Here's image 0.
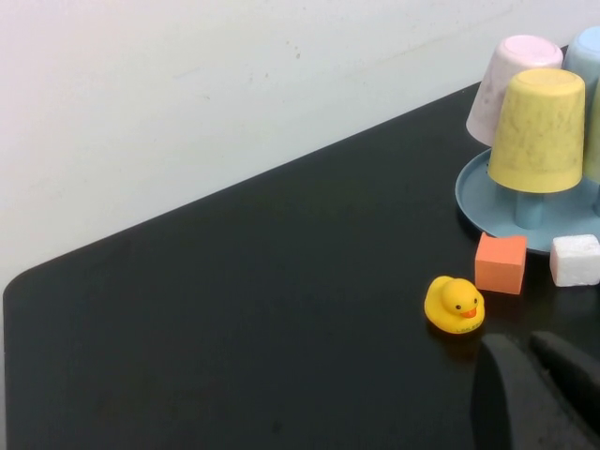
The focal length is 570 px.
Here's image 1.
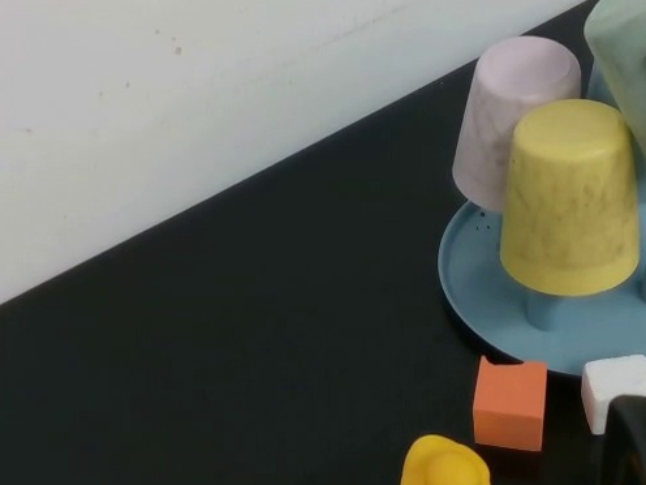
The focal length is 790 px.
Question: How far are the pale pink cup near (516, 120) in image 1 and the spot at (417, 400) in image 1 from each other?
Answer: around 0.173 metres

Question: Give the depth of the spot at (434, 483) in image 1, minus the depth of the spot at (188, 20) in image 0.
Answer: -0.168 metres

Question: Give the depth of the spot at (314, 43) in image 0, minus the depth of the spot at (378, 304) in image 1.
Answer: 0.115 metres

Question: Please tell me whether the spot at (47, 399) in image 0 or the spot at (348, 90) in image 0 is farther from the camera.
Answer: the spot at (348, 90) in image 0

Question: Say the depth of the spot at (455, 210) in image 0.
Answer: around 0.581 metres

